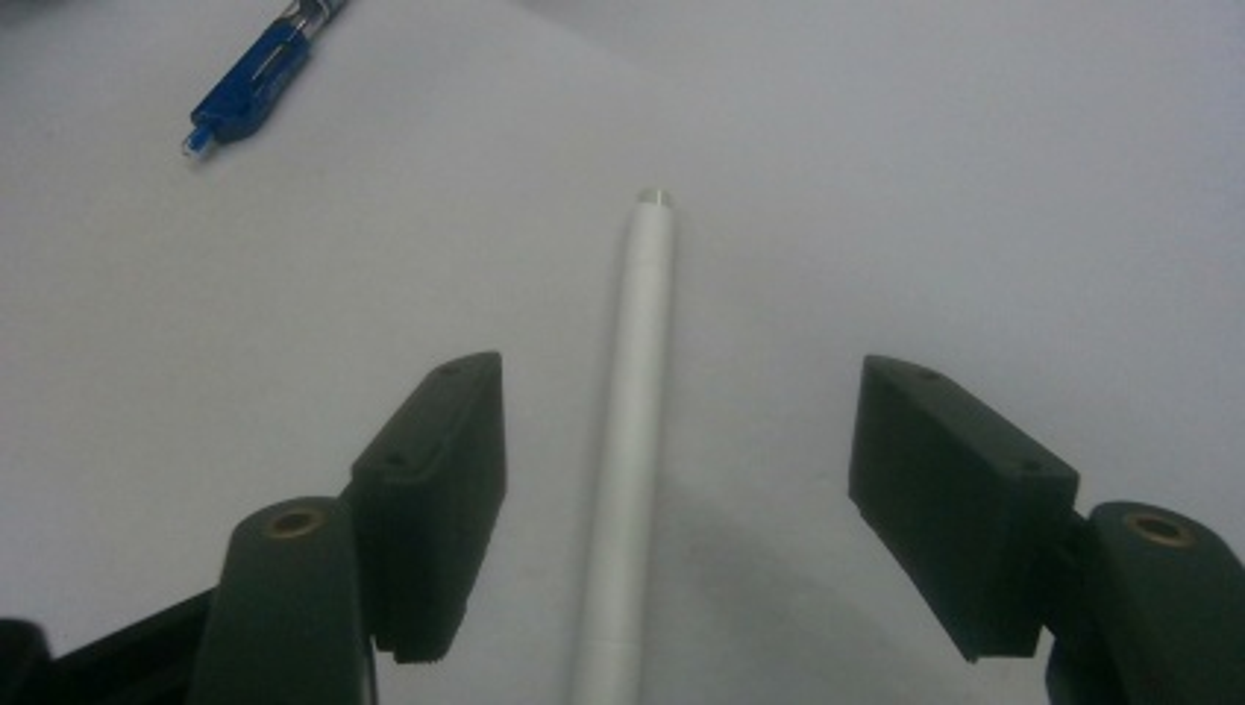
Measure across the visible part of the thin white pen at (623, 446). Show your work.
Actual size: about 1.3 cm
Opposite edges: (602, 445), (658, 450)
Size in the image = sqrt((658 - 602)^2 + (450 - 445)^2) = 56 px
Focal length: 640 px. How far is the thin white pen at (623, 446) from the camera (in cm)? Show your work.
Distance from the camera = focal length * actual size / size in the image = 640 * 1.3 / 56 = 14.9 cm
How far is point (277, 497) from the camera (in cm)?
14.5
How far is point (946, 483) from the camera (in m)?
0.077
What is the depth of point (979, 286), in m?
0.178
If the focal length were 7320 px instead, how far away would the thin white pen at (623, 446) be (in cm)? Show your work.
Distance from the camera = focal length * actual size / size in the image = 7320 * 1.3 / 56 = 169.9 cm
